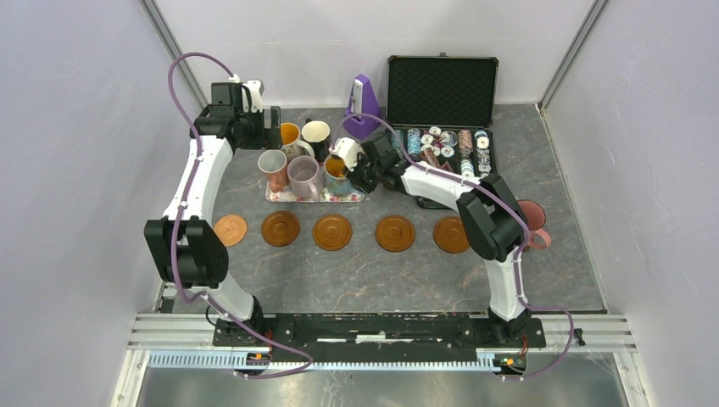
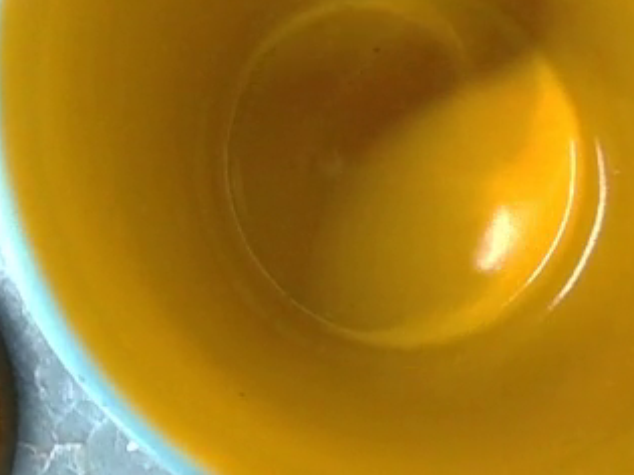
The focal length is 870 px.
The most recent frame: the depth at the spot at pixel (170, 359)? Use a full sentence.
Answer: The spot at pixel (170, 359) sits 92 mm from the camera.
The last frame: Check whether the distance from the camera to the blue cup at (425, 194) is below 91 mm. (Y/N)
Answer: N
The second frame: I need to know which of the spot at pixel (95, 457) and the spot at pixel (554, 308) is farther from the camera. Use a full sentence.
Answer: Comparing the spot at pixel (554, 308) and the spot at pixel (95, 457), the more distant object is the spot at pixel (95, 457).
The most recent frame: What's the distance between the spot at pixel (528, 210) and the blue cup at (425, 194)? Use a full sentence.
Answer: A string stretched from the spot at pixel (528, 210) to the blue cup at (425, 194) would measure 16 mm.
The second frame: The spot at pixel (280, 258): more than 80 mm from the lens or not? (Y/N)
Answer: Y
